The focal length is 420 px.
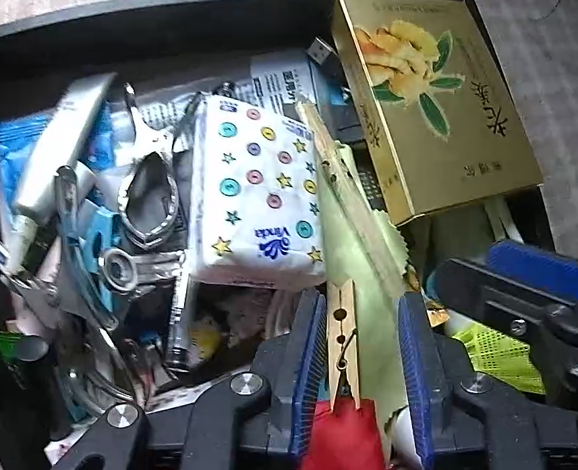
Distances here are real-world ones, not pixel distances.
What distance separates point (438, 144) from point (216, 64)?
128 mm

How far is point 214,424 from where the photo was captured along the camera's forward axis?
0.070m

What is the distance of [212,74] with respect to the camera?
21.5cm

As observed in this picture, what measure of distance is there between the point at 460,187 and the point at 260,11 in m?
0.137

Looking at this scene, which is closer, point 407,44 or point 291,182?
point 291,182

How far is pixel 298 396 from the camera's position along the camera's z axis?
0.264 feet

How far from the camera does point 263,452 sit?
0.224 feet

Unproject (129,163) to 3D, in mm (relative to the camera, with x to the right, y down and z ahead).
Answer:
(-77, -32, 187)

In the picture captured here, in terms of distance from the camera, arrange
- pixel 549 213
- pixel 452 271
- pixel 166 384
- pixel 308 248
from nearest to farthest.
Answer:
pixel 452 271, pixel 308 248, pixel 166 384, pixel 549 213

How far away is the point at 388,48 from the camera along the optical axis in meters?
0.193

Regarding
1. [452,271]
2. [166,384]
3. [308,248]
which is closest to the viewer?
[452,271]

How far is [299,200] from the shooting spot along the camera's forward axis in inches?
6.48

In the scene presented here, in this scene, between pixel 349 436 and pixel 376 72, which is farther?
pixel 376 72

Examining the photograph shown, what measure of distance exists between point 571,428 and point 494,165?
0.159 m

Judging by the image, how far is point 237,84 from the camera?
0.217 meters

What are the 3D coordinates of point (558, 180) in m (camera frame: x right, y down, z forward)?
(0.215, -0.040, 0.284)

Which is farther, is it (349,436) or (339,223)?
(339,223)

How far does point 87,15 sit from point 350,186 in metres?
0.158

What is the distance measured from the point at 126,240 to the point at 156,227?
0.014m

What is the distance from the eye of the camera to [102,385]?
0.165 meters

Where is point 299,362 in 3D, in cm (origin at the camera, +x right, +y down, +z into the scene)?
(0.2, 2.8, 8.9)

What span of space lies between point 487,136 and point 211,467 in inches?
7.78

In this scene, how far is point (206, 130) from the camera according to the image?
0.158 metres
